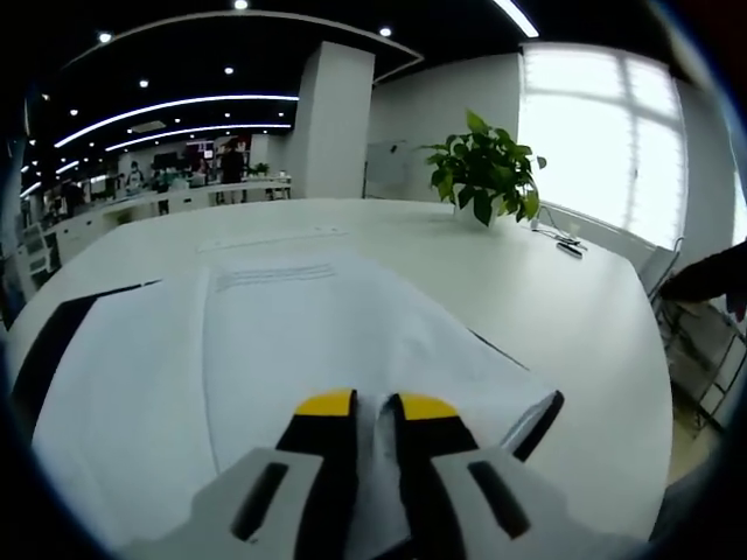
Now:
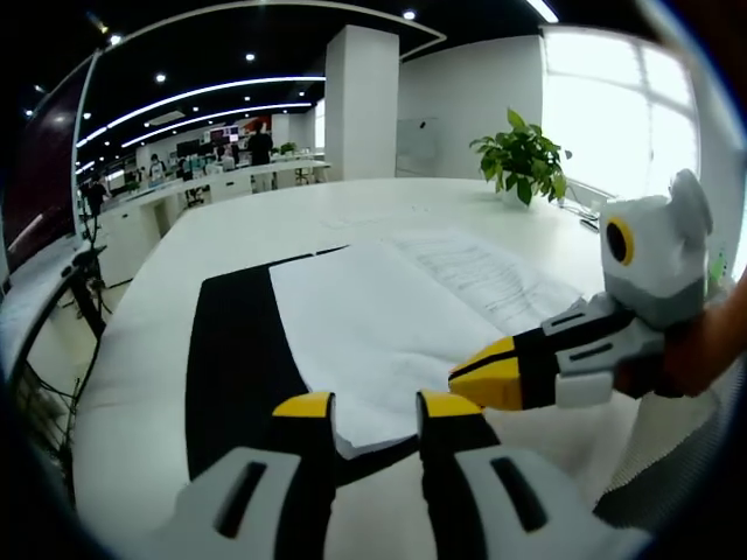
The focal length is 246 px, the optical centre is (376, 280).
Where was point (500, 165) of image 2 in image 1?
[451, 174]
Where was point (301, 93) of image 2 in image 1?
[281, 114]
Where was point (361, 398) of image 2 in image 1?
out of view
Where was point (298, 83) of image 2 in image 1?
[278, 103]
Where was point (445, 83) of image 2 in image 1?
[420, 106]
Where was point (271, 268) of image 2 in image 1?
[99, 299]
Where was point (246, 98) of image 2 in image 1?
[227, 114]
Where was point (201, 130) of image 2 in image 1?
[182, 143]
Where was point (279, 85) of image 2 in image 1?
[259, 104]
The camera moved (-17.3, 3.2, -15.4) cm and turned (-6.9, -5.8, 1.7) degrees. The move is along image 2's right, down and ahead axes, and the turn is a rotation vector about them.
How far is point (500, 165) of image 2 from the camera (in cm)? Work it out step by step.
In image 1: (451, 174)
Lens distortion: too large to triangulate
Estimated depth: about 72.7 cm
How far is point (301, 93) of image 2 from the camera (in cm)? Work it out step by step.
In image 1: (281, 114)
Lens distortion: too large to triangulate
Estimated depth: about 484.4 cm
